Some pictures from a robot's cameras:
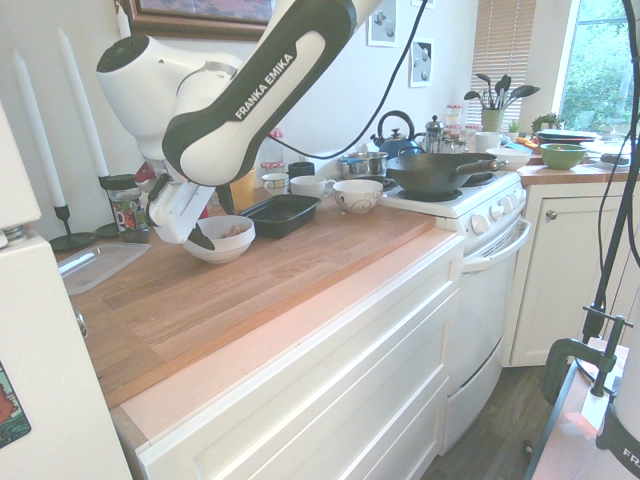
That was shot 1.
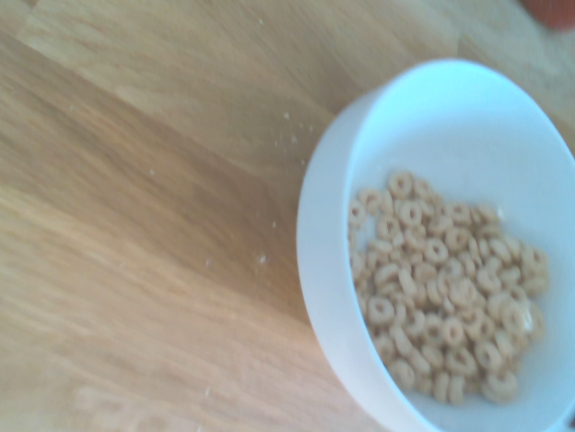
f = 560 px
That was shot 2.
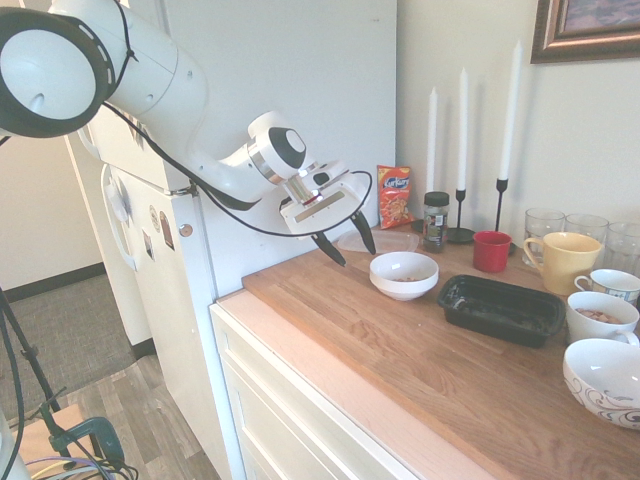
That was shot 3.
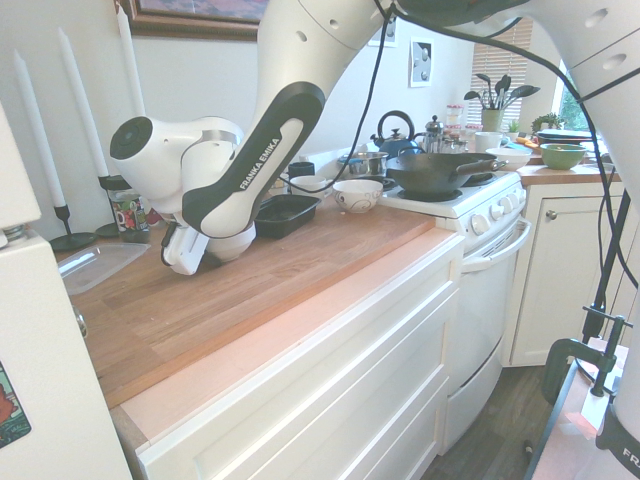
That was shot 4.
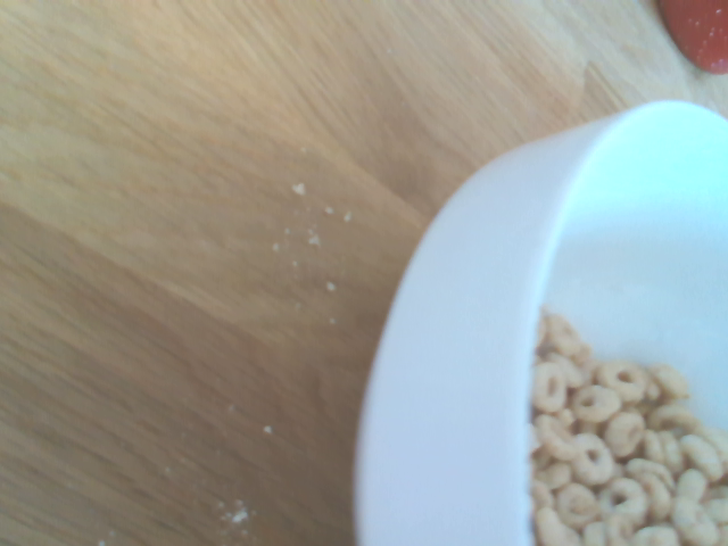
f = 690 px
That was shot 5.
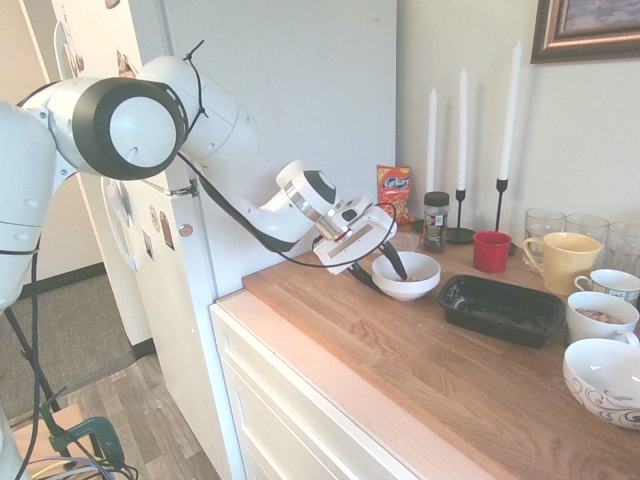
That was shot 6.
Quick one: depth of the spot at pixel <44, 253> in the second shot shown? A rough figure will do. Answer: approx. 19 cm
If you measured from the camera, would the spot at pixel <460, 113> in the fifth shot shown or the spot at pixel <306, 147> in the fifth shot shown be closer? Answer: the spot at pixel <306, 147> in the fifth shot shown
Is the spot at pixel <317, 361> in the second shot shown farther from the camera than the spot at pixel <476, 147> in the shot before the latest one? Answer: yes
